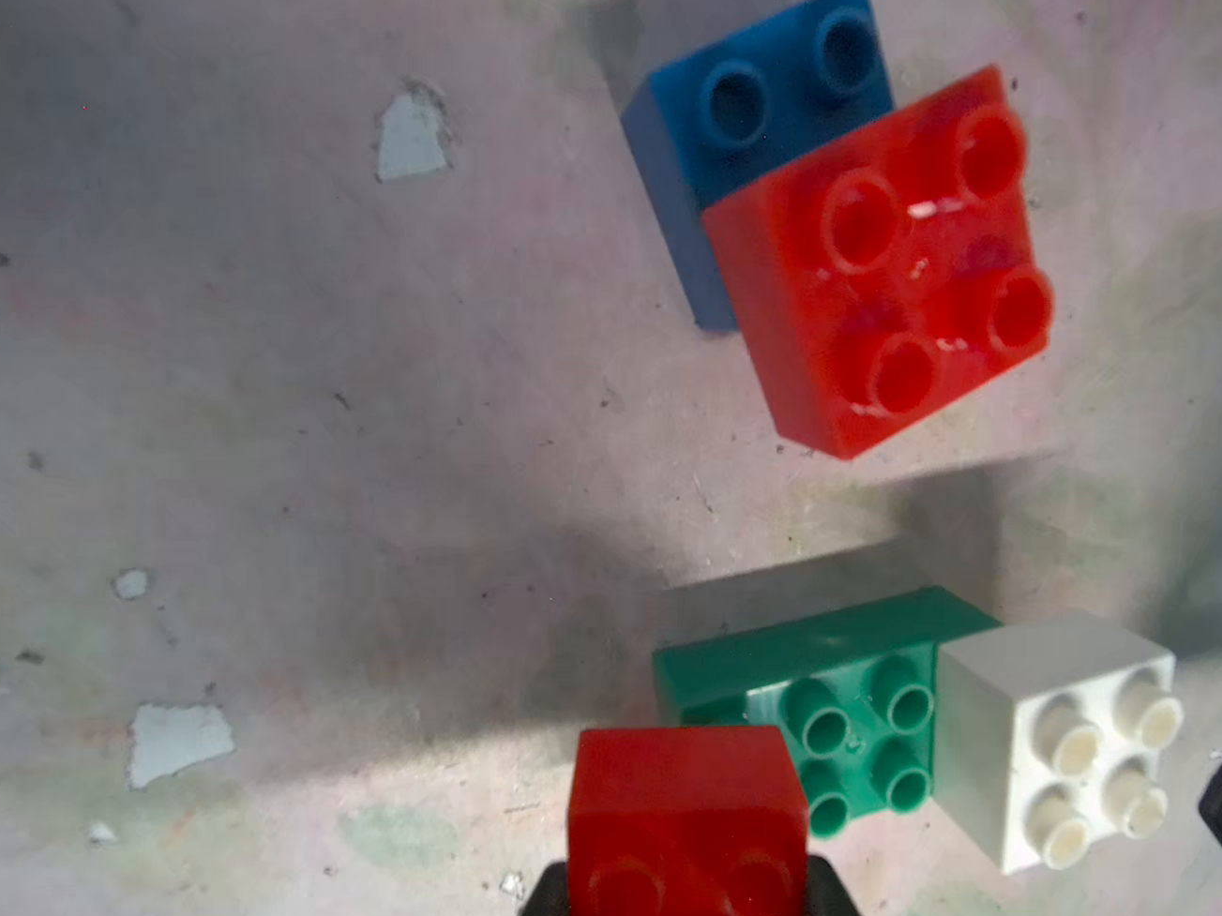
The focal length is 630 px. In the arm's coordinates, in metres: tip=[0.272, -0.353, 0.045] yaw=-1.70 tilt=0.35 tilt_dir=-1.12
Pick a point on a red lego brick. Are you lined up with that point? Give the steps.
Red lego brick: pixel (688, 843)
Going straight down, the gripper lands at: (686, 865)
Gap right in the picture ≈ -0.004 m
Gap up in the picture ≈ 0.017 m
Picture right, in the arm's axes = (cos(yaw), sin(yaw)) = (cos(-1.70), sin(-1.70)) = (-0.129, -0.992)
Picture up, in the arm's axes = (-sin(yaw), cos(yaw)) = (0.992, -0.129)
Move = gap right × picture right + gap up × picture up = -0.004 × (-0.129, -0.992) + 0.017 × (0.992, -0.129) = (0.017, 0.002) m
New position = tip + move = (0.272, -0.353) + (0.017, 0.002) = (0.289, -0.351) m
Distance to move = √(0.017² + 0.002²) = 0.017 m
Lined up (within 0.02 m)? 0.017 < 0.02, so yes
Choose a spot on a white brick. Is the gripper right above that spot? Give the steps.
White brick: pixel (1062, 745)
Going straight down, the gripper lands at: (686, 865)
Gap right in the picture ≈ 0.054 m
Gap up in the picture ≈ 0.018 m
Picture right, in the arm's axes = (cos(yaw), sin(yaw)) = (cos(-1.70), sin(-1.70)) = (-0.129, -0.992)
Picture up, in the arm's axes = (-sin(yaw), cos(yaw)) = (0.992, -0.129)
Move = gap right × picture right + gap up × picture up = 0.054 × (-0.129, -0.992) + 0.018 × (0.992, -0.129) = (0.011, -0.056) m
New position = tip + move = (0.272, -0.353) + (0.011, -0.056) = (0.283, -0.409) m
Distance to move = √(0.011² + (-0.056)²) = 0.057 m
Lined up (within 0.02 m)? 0.057 ≥ 0.02, so no
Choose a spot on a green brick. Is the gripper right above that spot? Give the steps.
Green brick: pixel (848, 713)
Going straight down, the gripper lands at: (686, 865)
Gap right in the picture ≈ 0.032 m
Gap up in the picture ≈ 0.013 m
Picture right, in the arm's axes = (cos(yaw), sin(yaw)) = (cos(-1.70), sin(-1.70)) = (-0.129, -0.992)
Picture up, in the arm's axes = (-sin(yaw), cos(yaw)) = (0.992, -0.129)
Move = gap right × picture right + gap up × picture up = 0.032 × (-0.129, -0.992) + 0.013 × (0.992, -0.129) = (0.009, -0.033) m
New position = tip + move = (0.272, -0.353) + (0.009, -0.033) = (0.281, -0.386) m
Distance to move = √(0.009² + (-0.033)²) = 0.034 m
Lined up (within 0.02 m)? 0.034 ≥ 0.02, so no
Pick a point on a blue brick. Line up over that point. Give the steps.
Blue brick: pixel (741, 100)
Going straight down, the gripper lands at: (686, 865)
Gap right in the picture ≈ 0.009 m
Gap up in the picture ≈ 0.099 m
Picture right, in the arm's axes = (cos(yaw), sin(yaw)) = (cos(-1.70), sin(-1.70)) = (-0.129, -0.992)
Picture up, in the arm's axes = (-sin(yaw), cos(yaw)) = (0.992, -0.129)
Move = gap right × picture right + gap up × picture up = 0.009 × (-0.129, -0.992) + 0.099 × (0.992, -0.129) = (0.097, -0.022) m
New position = tip + move = (0.272, -0.353) + (0.097, -0.022) = (0.369, -0.375) m
Distance to move = √(0.097² + (-0.022)²) = 0.099 m
Lined up already (within 0.02 m)? 0.099 ≥ 0.02, so no
